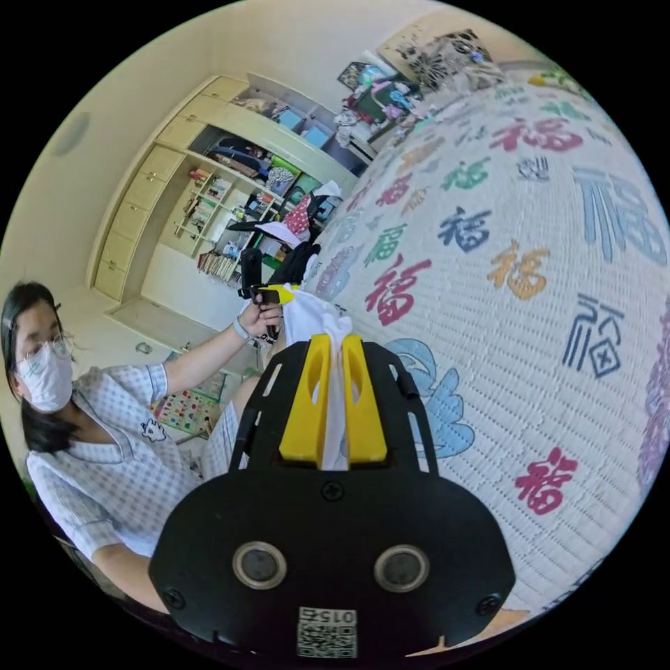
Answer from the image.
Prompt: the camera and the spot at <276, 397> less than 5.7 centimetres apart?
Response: no

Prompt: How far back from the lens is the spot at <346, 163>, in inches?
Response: Roughly 74.8 inches.

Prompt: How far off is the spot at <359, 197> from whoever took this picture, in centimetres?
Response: Roughly 61.6 centimetres.

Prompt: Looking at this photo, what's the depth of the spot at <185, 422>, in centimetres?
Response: Around 114.7 centimetres.

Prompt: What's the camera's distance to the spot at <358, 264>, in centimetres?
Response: I'd estimate 37.8 centimetres.

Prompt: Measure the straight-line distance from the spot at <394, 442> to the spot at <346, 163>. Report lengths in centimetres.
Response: roughly 293.5 centimetres

